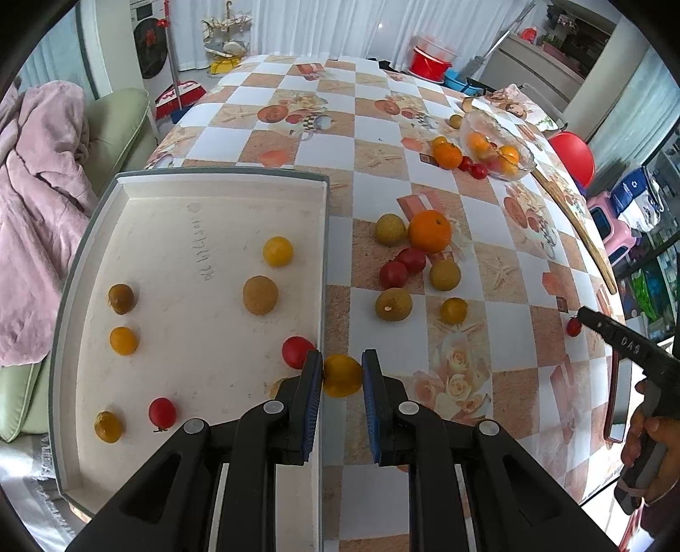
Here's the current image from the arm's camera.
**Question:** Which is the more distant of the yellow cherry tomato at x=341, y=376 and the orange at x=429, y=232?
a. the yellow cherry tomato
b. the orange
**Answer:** b. the orange

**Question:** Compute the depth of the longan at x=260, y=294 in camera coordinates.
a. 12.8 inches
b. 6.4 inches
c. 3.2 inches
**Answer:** b. 6.4 inches

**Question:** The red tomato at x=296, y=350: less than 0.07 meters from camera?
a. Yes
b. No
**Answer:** b. No

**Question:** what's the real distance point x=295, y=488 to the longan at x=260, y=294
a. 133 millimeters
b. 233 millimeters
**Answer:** a. 133 millimeters

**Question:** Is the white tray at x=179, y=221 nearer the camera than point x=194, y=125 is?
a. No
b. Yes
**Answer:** b. Yes

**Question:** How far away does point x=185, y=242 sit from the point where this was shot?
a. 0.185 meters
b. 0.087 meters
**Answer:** a. 0.185 meters

